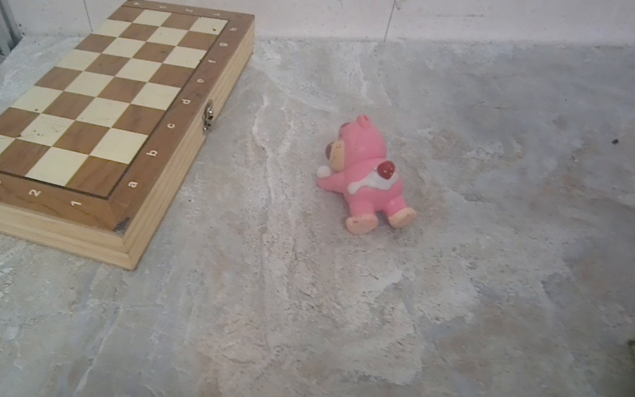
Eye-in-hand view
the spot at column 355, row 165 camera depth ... 0.230 m
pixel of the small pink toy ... column 366, row 175
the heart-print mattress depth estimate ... heart-print mattress not visible
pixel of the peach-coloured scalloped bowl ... not in the image
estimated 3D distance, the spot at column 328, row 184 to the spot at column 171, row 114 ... 0.107 m
